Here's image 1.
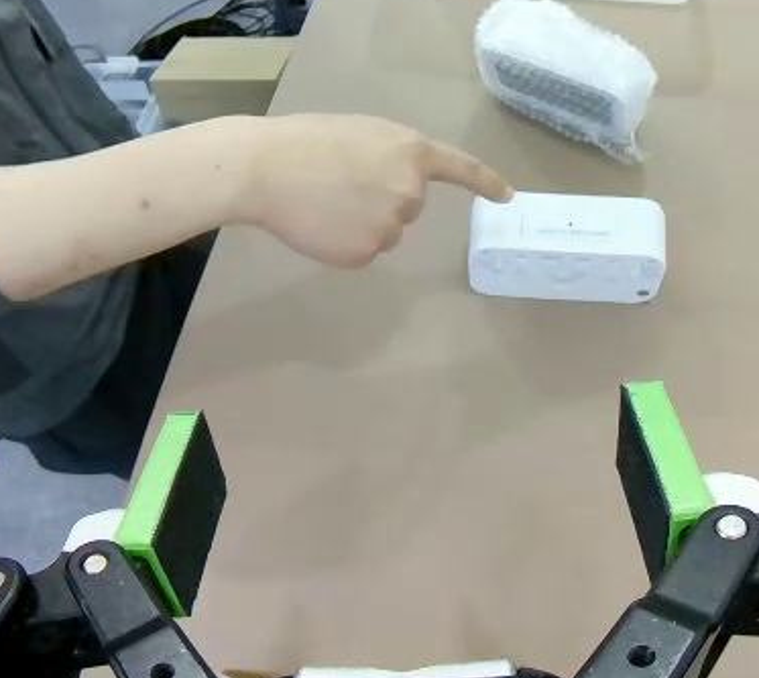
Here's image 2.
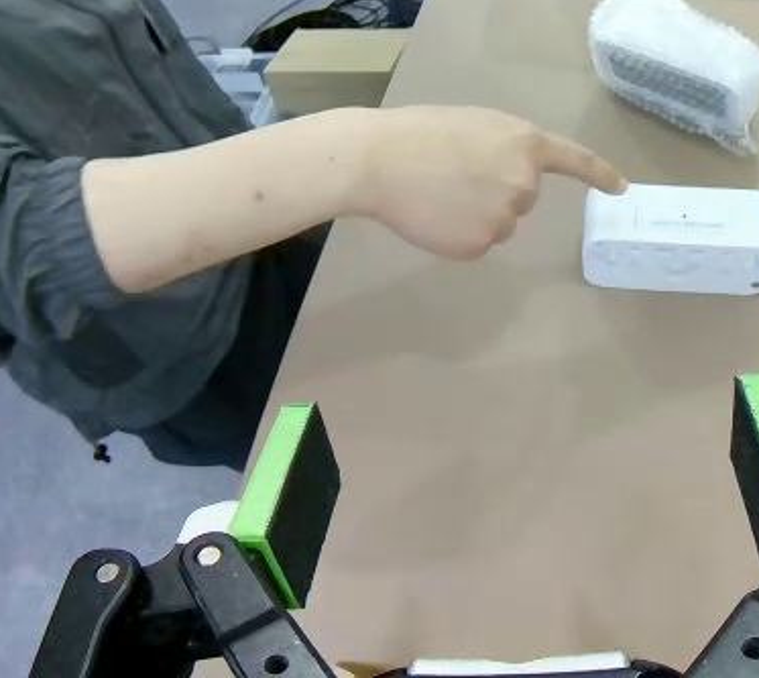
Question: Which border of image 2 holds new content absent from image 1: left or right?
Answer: left

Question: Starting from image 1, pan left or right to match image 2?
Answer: left

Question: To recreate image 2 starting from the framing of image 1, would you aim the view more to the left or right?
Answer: left

